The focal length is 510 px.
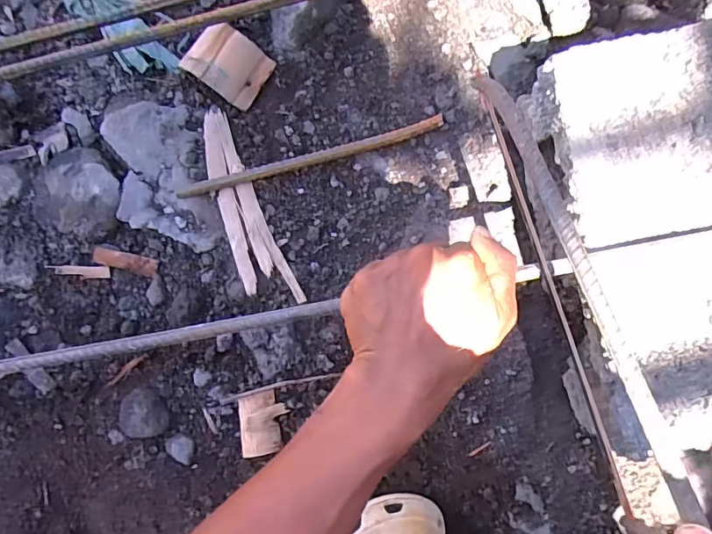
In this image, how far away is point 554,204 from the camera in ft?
0.94

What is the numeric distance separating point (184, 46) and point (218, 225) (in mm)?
169

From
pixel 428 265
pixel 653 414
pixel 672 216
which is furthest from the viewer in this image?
pixel 672 216

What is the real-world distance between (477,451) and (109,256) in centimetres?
37.3

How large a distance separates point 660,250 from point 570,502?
0.26m

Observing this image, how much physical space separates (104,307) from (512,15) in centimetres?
45.8

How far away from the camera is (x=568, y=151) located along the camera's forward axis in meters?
0.35

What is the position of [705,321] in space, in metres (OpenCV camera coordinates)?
(0.233, 0.037, 0.343)

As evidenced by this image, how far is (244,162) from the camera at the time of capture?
474 mm

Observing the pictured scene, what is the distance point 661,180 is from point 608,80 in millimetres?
76

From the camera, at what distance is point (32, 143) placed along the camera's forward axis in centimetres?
46.4

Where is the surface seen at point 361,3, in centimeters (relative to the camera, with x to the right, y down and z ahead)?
(0.5, -24.5, 48.0)

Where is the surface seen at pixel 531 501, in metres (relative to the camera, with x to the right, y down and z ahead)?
(0.156, 0.209, 0.458)

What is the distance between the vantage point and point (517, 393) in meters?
0.46

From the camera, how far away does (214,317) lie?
471 mm

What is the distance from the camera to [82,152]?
459 mm

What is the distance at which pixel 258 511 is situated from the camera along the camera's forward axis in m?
0.25

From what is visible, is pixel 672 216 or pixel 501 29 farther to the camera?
pixel 501 29

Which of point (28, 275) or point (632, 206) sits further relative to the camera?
point (28, 275)

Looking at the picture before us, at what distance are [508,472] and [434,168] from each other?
280 millimetres

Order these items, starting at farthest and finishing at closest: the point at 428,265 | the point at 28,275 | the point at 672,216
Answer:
the point at 28,275
the point at 672,216
the point at 428,265

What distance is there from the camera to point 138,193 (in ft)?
1.52
